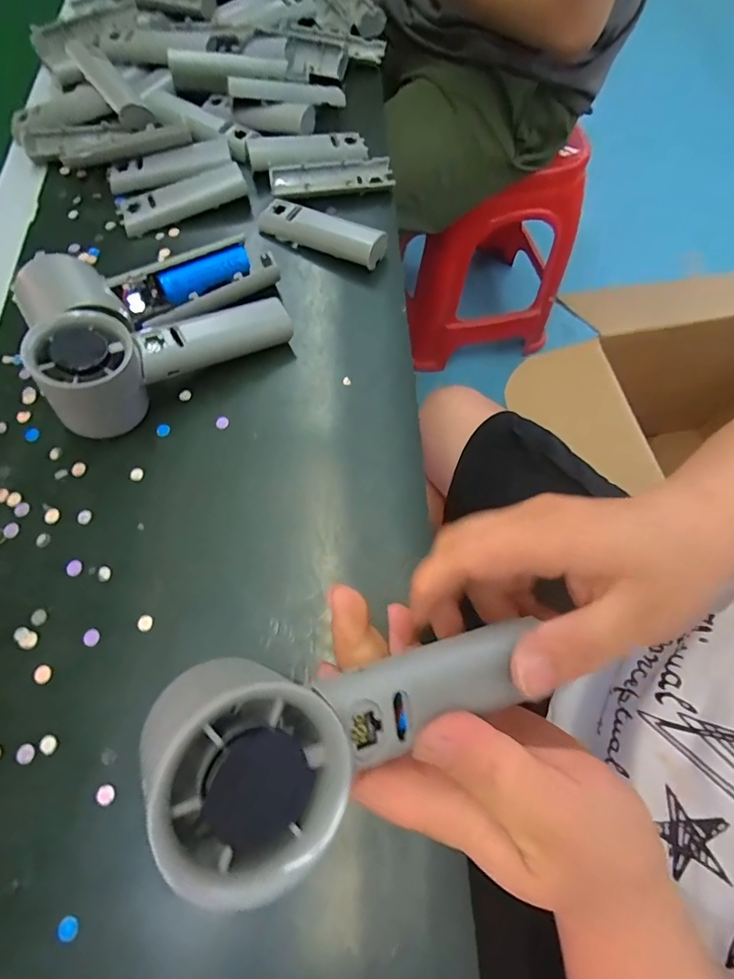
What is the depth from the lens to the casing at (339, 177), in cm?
41.4
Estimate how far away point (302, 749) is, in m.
0.155
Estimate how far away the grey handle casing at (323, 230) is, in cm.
38.8
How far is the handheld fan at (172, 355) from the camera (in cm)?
31.9
